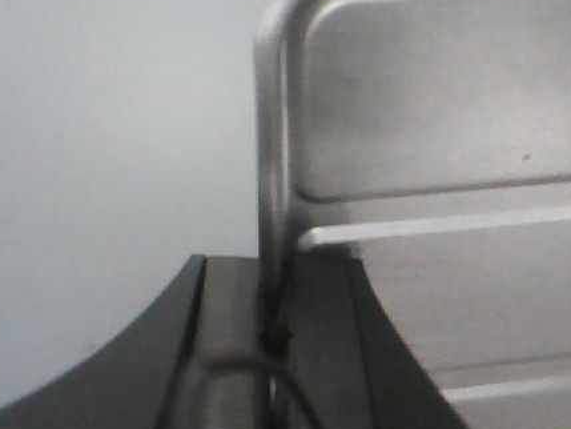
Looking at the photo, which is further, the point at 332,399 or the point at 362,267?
the point at 362,267

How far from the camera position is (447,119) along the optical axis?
0.138 metres

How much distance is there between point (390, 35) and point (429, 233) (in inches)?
1.64

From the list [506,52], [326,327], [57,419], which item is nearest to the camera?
[57,419]

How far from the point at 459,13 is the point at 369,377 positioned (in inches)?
3.07

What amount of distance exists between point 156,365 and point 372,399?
2.7 cm

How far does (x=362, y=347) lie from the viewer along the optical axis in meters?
0.094

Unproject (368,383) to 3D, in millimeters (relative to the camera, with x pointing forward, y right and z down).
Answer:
(84, 10, 21)

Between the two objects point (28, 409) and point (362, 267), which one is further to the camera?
point (362, 267)

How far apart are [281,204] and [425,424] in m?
0.056

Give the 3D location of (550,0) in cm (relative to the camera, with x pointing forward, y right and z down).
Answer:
(13.3, 5.4, -4.3)

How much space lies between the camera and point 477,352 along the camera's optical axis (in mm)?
166

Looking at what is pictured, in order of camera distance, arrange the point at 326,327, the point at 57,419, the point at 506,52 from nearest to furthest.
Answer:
the point at 57,419 → the point at 326,327 → the point at 506,52

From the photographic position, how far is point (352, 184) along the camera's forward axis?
13.6 centimetres

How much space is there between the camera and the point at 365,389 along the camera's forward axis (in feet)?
0.272

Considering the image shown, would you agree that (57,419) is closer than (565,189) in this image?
Yes

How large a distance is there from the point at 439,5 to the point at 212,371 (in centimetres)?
8.3

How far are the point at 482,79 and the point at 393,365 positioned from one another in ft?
0.236

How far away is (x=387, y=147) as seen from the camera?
0.447ft

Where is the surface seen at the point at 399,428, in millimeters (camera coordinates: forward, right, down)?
(77, 13, 24)

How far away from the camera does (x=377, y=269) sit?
0.146 m

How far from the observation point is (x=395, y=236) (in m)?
0.136

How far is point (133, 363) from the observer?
83 mm
